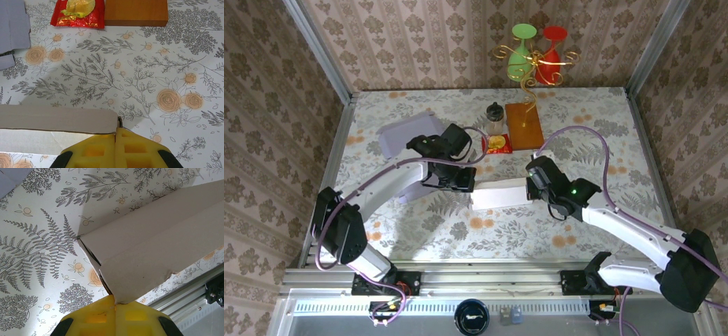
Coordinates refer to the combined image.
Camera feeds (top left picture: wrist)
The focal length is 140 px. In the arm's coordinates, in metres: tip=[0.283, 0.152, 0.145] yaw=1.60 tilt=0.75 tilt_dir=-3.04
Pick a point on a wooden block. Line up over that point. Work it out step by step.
Wooden block: pixel (135, 12)
Spot straight below the gripper: (119, 131)
Gap right in the image ≈ 0.038 m
Gap up in the image ≈ 0.214 m
Image right, in the arm's axes = (cos(yaw), sin(yaw)) = (cos(1.60), sin(1.60)) = (-0.029, 1.000)
Image up, in the arm's axes = (-sin(yaw), cos(yaw)) = (-1.000, -0.029)
Move = gap right × image right + gap up × image up = 0.038 × (-0.029, 1.000) + 0.214 × (-1.000, -0.029) = (-0.215, 0.032) m
Target = tip + move = (0.283, 0.152) + (-0.215, 0.032) = (0.068, 0.184) m
Distance to move = √((-0.215)² + 0.032²) = 0.217 m
Lined up to begin with (within 0.02 m)? 0.217 ≥ 0.02, so no
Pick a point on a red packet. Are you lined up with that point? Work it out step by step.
Red packet: pixel (78, 13)
Spot straight below the gripper: (119, 131)
Gap right in the image ≈ -0.073 m
Gap up in the image ≈ 0.220 m
Image right, in the arm's axes = (cos(yaw), sin(yaw)) = (cos(1.60), sin(1.60)) = (-0.029, 1.000)
Image up, in the arm's axes = (-sin(yaw), cos(yaw)) = (-1.000, -0.029)
Move = gap right × image right + gap up × image up = -0.073 × (-0.029, 1.000) + 0.220 × (-1.000, -0.029) = (-0.218, -0.079) m
Target = tip + move = (0.283, 0.152) + (-0.218, -0.079) = (0.065, 0.073) m
Distance to move = √((-0.218)² + (-0.079)²) = 0.232 m
Lined up (within 0.02 m)? 0.232 ≥ 0.02, so no
